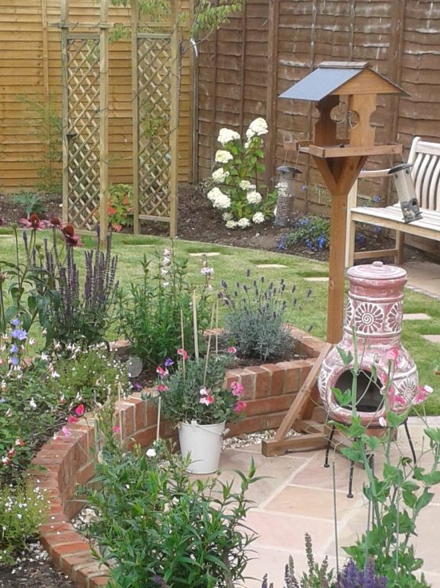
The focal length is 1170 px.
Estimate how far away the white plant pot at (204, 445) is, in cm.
517.6
